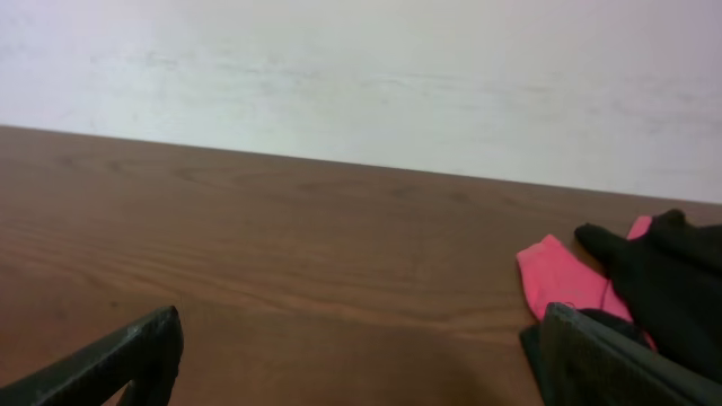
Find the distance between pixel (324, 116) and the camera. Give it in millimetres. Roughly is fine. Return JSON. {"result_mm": 596}
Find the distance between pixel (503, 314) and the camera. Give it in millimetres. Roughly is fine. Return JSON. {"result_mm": 345}
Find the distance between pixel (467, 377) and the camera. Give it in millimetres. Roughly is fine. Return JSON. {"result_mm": 283}
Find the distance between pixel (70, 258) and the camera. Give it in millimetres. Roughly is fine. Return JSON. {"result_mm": 369}
